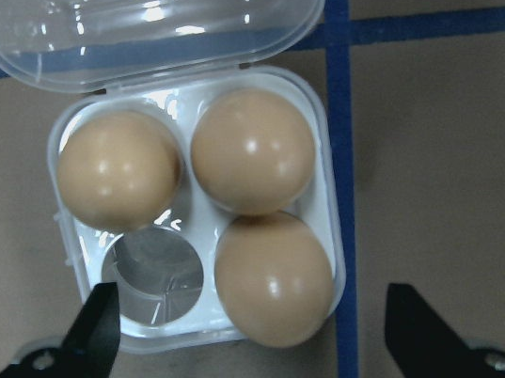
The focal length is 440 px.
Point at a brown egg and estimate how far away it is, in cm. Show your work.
Location: (272, 265)
Opposite edges: (216, 288), (331, 273)
Apparent size = sqrt((331 - 216)**2 + (288 - 273)**2) = 116 px
Actual size ~ 4.0 cm
Depth = focal length * actual size / apparent size = 440 * 4.0 / 116 = 15.2 cm
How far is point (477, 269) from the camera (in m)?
0.20
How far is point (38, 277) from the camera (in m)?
0.20
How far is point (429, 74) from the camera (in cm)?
18.2
